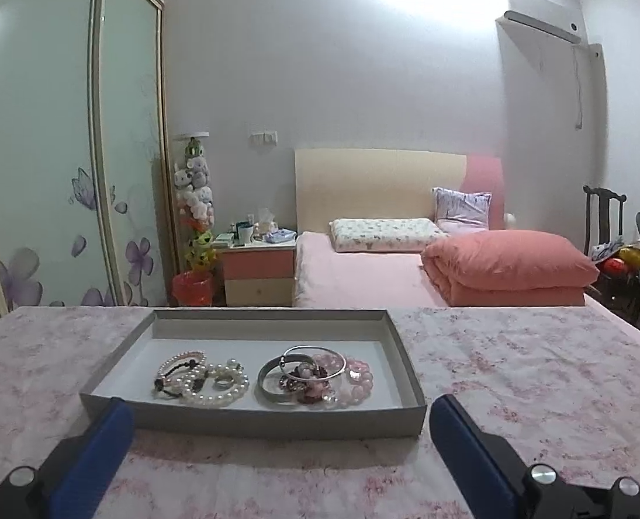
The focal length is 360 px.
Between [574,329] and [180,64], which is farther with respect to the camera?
[180,64]

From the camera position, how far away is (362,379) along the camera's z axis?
369 mm

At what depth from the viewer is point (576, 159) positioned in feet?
7.876

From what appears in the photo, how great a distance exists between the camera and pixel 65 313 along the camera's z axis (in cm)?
53.1

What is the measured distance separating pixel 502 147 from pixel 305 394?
2.658 meters

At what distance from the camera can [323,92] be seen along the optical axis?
2.255 meters

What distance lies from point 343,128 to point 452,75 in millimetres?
934

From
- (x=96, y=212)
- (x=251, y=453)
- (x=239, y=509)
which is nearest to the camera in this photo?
(x=239, y=509)

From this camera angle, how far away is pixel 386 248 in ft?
6.545

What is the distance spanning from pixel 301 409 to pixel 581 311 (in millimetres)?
571

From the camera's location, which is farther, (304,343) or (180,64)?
(180,64)

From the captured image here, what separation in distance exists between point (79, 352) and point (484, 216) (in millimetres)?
2437

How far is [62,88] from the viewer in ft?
3.666

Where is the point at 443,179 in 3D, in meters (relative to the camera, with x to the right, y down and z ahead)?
(0.859, -0.564, 2.349)

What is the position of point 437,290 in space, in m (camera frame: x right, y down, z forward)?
(0.505, 0.123, 1.481)

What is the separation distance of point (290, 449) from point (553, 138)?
10.127 ft

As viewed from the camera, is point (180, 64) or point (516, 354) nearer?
point (516, 354)

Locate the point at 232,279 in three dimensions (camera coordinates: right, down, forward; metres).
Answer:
(-0.544, 0.123, 2.191)

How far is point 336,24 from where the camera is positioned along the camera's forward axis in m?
2.130

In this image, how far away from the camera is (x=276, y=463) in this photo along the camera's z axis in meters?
0.256

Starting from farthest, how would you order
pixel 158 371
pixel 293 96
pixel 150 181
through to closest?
1. pixel 293 96
2. pixel 150 181
3. pixel 158 371

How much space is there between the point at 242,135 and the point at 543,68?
248.1cm

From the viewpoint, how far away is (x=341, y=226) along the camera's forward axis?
2.174 metres
